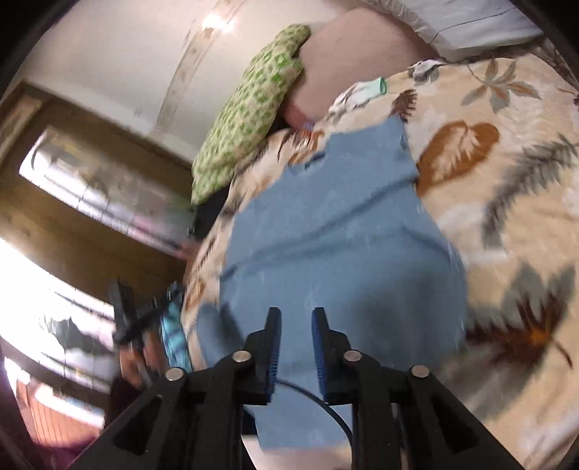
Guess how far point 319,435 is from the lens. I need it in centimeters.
20.7 centimeters from the camera.
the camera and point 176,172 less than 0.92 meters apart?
no
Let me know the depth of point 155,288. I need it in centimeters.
Point 155,288 sits about 110.6 centimeters away.
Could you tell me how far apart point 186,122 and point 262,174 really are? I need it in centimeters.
approx 86.2 centimeters
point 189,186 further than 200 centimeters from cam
no
